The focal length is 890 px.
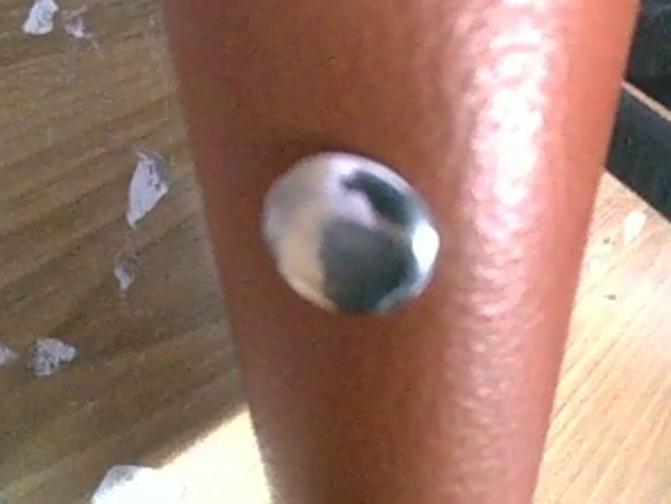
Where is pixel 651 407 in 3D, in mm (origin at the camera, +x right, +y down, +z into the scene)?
(114, 56, 312)

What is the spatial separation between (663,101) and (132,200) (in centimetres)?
9.2

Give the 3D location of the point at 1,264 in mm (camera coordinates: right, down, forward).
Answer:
(-39, 1, 107)

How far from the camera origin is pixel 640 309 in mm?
291

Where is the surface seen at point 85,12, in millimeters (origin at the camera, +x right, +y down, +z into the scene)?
(-31, -29, 112)

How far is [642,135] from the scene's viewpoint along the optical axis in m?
0.133

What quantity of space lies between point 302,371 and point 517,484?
0.016 m

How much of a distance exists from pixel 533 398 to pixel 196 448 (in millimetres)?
94

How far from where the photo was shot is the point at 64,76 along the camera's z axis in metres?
0.111

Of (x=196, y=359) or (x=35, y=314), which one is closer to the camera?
(x=35, y=314)

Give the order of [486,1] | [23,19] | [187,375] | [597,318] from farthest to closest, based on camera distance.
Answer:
[597,318], [187,375], [23,19], [486,1]

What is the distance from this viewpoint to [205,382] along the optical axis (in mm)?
135

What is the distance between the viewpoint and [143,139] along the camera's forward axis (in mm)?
121

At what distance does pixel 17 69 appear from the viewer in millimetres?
106

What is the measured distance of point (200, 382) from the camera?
135 mm

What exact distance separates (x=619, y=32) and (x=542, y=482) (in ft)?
0.715

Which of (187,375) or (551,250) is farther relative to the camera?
(187,375)

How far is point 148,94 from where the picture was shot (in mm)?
121

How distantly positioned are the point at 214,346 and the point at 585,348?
0.151 m

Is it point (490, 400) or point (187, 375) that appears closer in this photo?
point (490, 400)

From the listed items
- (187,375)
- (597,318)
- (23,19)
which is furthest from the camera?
(597,318)

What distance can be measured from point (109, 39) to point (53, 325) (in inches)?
1.45

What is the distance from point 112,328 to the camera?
12.1 cm
